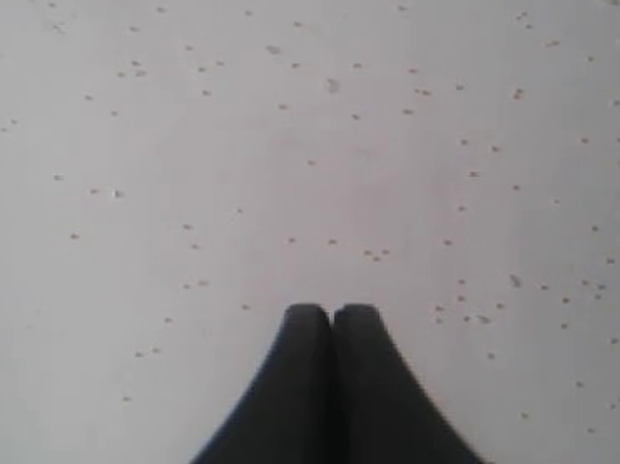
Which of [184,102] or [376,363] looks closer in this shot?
[376,363]

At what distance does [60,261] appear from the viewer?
28.8 centimetres

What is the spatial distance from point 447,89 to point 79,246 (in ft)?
0.452

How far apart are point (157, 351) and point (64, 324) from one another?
0.033m

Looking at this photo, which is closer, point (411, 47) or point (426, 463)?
point (426, 463)

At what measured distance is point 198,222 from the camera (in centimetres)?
28.5

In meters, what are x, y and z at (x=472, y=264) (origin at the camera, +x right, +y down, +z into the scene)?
(0.056, 0.011, 0.286)

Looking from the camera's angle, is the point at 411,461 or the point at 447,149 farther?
the point at 447,149

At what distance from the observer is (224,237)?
28.6 centimetres

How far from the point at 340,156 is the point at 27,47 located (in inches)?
4.46

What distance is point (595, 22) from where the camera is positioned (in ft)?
0.900

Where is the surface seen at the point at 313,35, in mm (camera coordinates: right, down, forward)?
(1, -67, 277)

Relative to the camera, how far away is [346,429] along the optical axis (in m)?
0.088

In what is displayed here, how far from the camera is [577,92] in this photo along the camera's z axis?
27.8 cm

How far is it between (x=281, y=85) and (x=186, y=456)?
0.133m

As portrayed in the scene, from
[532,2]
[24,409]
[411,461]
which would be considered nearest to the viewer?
[411,461]

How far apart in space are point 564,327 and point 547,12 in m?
0.108

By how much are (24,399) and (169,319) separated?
0.057m

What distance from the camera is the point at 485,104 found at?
27.9 centimetres

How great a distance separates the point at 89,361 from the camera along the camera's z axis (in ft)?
0.959

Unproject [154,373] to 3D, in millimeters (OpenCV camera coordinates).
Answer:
(-54, 48, 292)

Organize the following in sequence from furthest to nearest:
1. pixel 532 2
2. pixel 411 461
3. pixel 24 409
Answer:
pixel 24 409 → pixel 532 2 → pixel 411 461

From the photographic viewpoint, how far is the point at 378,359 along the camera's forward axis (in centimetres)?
9.9
